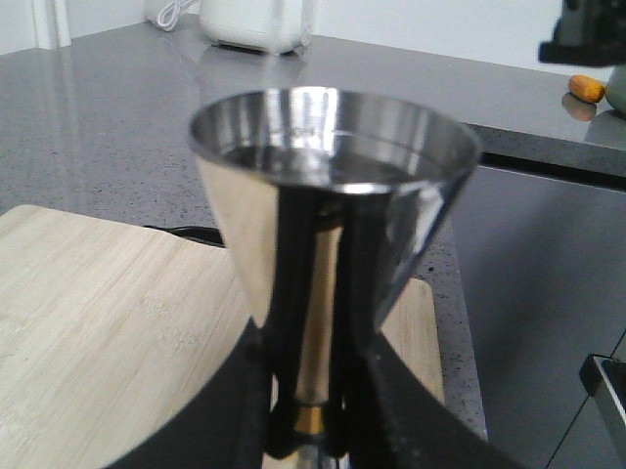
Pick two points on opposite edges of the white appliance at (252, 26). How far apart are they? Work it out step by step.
Actual size ≈ 21.6 cm
Edge pixels: (201, 26), (311, 26)
Size in the image = 311 - 201 = 110 px
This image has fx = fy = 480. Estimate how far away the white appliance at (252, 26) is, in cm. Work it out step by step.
Distance from the camera = focal length × actual size / size in the image = 480 × 21.6 / 110 = 94.3 cm
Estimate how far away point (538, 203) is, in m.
0.74
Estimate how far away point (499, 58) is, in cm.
120.1
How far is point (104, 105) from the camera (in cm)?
57.7
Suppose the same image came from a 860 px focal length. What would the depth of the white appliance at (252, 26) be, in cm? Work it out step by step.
Distance from the camera = focal length × actual size / size in the image = 860 × 21.6 / 110 = 168.9 cm
